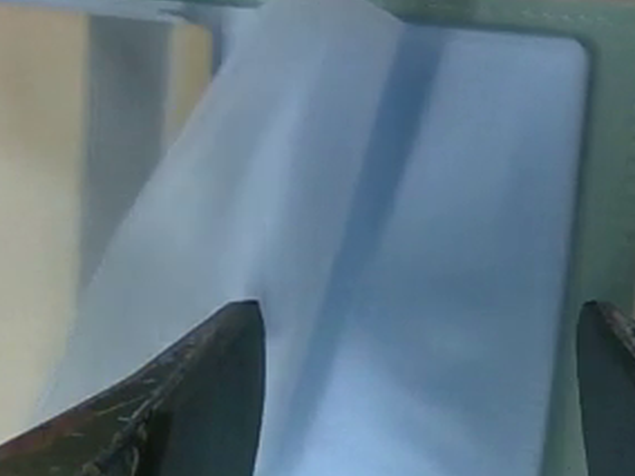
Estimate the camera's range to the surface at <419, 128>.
~15.4 centimetres.
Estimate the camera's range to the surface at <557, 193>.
~15.0 centimetres.
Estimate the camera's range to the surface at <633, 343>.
~11.8 centimetres.
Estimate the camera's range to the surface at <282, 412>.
~17.1 centimetres.
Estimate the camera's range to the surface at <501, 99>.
~14.9 centimetres.
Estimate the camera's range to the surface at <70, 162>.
~16.4 centimetres.
